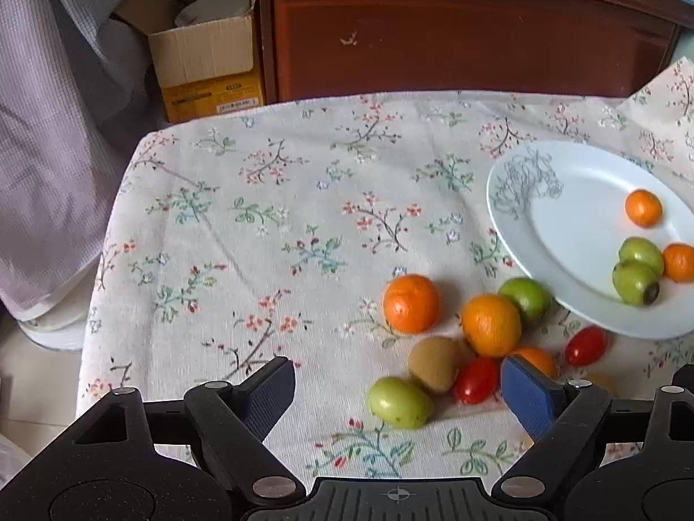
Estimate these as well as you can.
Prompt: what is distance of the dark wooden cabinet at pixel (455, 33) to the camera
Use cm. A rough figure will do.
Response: 35

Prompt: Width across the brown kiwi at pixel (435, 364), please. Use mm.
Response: 26

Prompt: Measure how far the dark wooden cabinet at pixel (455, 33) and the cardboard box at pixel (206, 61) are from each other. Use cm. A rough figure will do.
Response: 28

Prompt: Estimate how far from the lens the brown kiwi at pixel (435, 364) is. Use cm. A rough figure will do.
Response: 21

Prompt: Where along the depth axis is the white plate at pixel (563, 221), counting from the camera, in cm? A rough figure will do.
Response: 31

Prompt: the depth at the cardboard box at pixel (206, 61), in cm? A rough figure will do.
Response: 42

